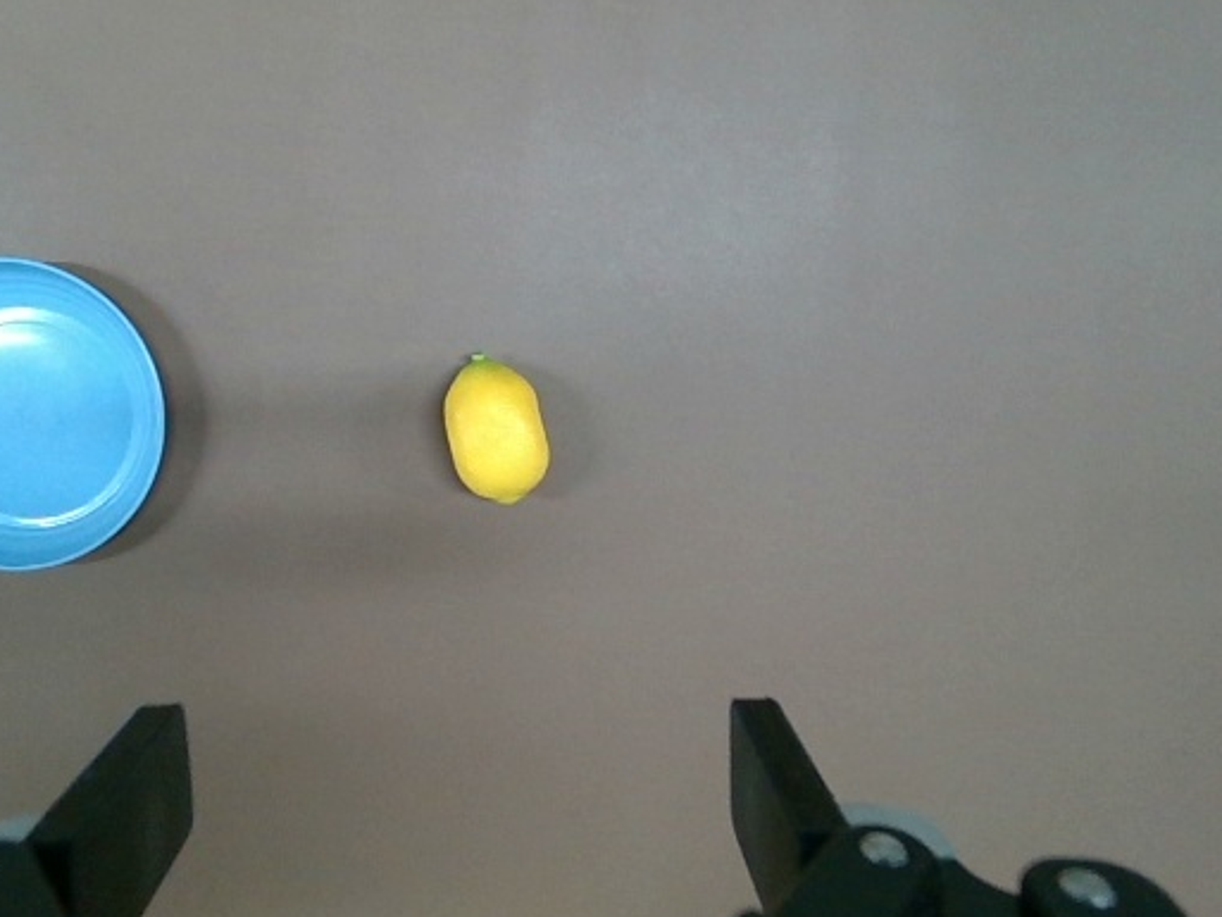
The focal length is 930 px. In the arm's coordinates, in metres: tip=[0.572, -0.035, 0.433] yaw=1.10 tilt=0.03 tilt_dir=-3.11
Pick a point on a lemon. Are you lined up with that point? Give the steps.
Lemon: at (499, 444)
Spot straight below the gripper: (509, 423)
Error right in the image ≈ -0.006 m
Error up in the image ≈ -0.012 m
Image right, in the arm's axes = (cos(yaw), sin(yaw)) = (cos(1.10), sin(1.10)) = (0.454, 0.891)
Image up, in the arm's axes = (-sin(yaw), cos(yaw)) = (-0.891, 0.454)
Move = error right × image right + error up × image up = -0.006 × (0.454, 0.891) + (-0.012) × (-0.891, 0.454) = (0.008, -0.011) m
New position = tip + move = (0.572, -0.035) + (0.008, -0.011) = (0.580, -0.046) m
Length of the move = √(0.008² + (-0.011)²) = 0.014 m
Lined up (within 0.02 m)? 0.014 < 0.02, so yes
